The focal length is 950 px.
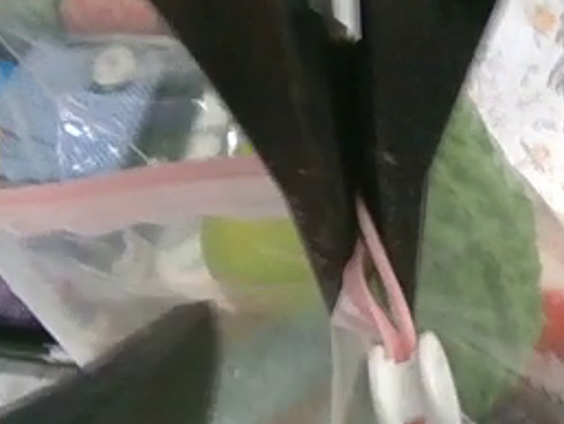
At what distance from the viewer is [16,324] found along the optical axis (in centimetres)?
51.7

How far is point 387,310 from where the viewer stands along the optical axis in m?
0.141

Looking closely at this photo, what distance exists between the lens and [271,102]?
121 mm

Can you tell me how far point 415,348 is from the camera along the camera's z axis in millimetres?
134

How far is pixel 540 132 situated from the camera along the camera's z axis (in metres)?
0.496

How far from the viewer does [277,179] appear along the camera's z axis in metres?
0.135

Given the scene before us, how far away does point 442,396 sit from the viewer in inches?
5.16

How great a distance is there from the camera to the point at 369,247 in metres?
0.147

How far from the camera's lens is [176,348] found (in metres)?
0.129
